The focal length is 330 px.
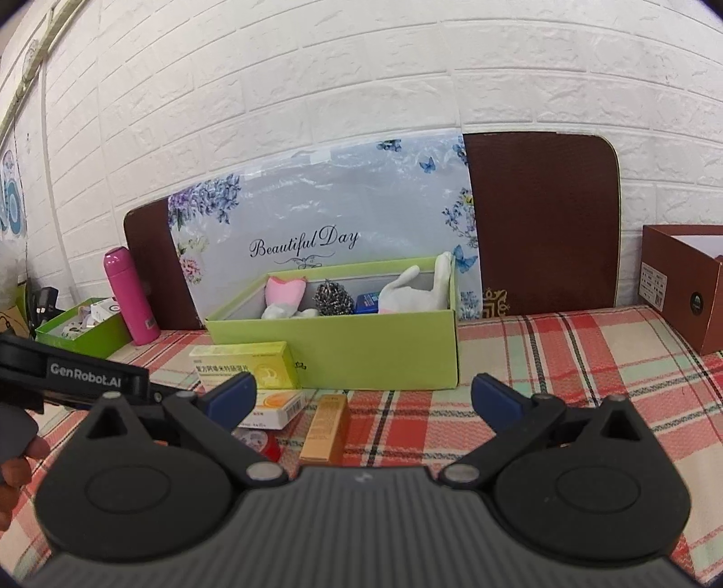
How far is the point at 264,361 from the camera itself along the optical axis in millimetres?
330

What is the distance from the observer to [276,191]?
1.488 ft

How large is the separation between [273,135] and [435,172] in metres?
0.244

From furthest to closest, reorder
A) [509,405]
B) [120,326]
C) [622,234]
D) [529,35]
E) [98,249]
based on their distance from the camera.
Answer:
[98,249]
[120,326]
[622,234]
[529,35]
[509,405]

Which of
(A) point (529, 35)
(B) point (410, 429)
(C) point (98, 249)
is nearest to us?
(B) point (410, 429)

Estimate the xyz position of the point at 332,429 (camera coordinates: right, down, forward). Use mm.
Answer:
(-24, 113, 261)

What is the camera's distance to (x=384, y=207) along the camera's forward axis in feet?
1.402

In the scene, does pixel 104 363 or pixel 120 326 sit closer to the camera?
pixel 104 363

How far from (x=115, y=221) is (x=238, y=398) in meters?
0.721

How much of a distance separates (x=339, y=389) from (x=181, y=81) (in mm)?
562

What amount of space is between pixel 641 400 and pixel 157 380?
0.607m

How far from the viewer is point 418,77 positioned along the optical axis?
14.72 inches

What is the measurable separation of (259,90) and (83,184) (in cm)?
54.8

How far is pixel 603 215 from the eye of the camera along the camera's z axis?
0.355 meters

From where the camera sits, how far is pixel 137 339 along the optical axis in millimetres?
565

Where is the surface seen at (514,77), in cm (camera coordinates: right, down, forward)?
(20.0, -28.2, 34.2)

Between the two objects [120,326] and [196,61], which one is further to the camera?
[120,326]

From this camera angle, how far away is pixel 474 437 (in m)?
0.260

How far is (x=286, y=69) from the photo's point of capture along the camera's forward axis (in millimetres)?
404

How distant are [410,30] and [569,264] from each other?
1.260 feet

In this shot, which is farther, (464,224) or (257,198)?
(257,198)

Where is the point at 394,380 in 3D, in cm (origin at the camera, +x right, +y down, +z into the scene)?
(3.3, 8.9, 33.0)

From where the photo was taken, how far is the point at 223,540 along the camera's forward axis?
0.037 meters
